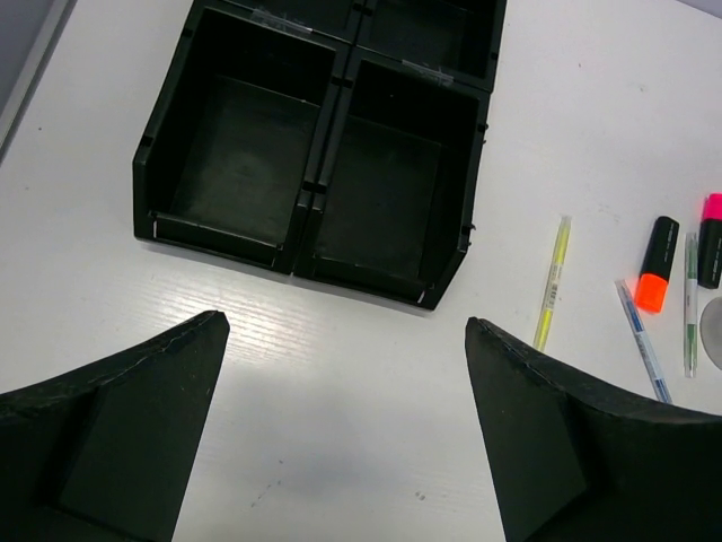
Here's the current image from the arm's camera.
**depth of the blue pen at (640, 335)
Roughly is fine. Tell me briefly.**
Estimated at 432 mm.

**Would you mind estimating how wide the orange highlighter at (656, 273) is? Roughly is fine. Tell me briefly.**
Just about 27 mm.

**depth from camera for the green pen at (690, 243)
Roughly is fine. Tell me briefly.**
Approximately 469 mm.

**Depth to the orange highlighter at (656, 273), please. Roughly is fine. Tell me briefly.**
439 mm from the camera.

